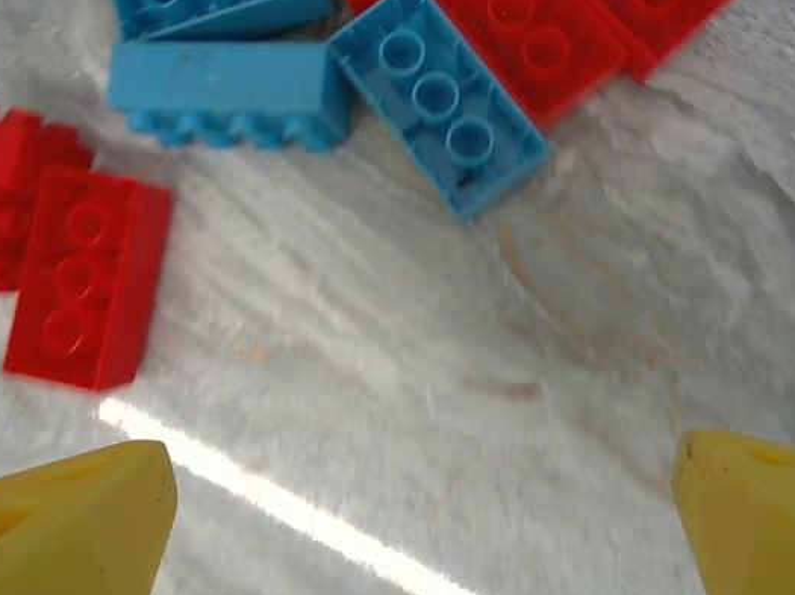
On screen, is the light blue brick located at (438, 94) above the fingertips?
Yes.

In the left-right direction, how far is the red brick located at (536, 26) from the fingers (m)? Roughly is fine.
0.03 metres to the right.

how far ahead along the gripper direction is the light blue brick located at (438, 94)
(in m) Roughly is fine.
0.10 metres.

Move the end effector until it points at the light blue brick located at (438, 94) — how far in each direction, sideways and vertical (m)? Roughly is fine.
0.01 metres to the right / 0.04 metres up.

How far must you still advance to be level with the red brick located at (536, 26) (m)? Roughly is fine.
0.10 metres.

